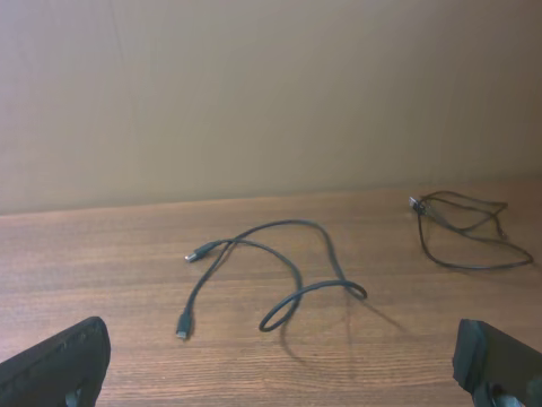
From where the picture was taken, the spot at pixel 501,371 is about 7.5 cm away.
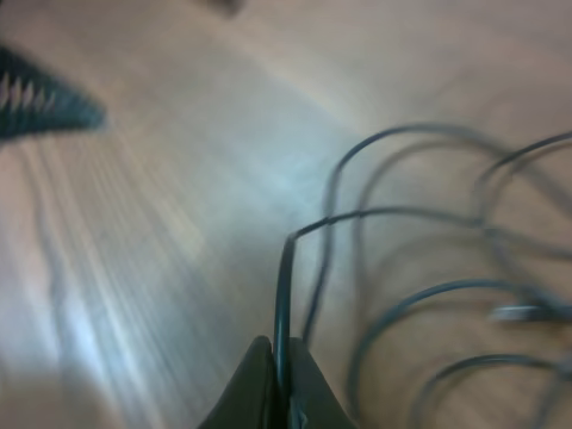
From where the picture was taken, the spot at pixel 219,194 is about 29.6 cm away.
